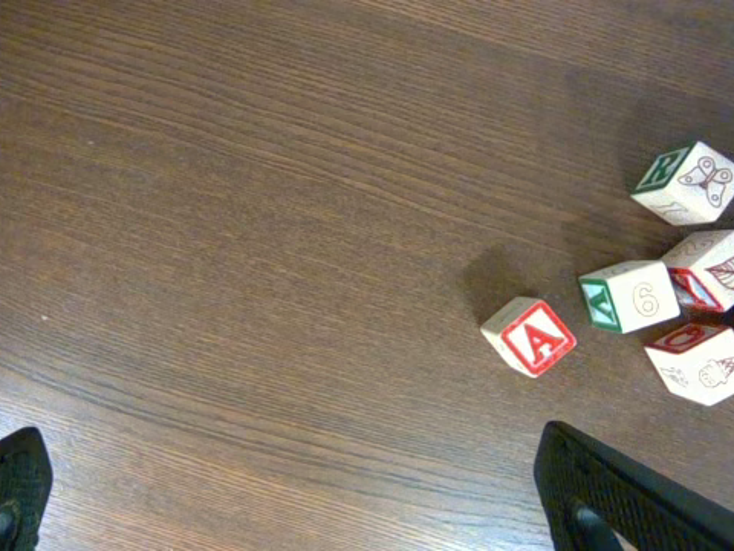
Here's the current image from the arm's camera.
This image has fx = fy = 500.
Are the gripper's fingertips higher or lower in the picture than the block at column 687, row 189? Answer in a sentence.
The gripper's fingertips are lower in the picture.

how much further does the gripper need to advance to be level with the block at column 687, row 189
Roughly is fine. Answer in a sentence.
To be level with the block at column 687, row 189, the gripper must still advance 0.17 meters.

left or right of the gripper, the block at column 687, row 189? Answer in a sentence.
For alignment with the block at column 687, row 189, the direction of travel is right.

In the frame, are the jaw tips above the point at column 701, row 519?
Yes.

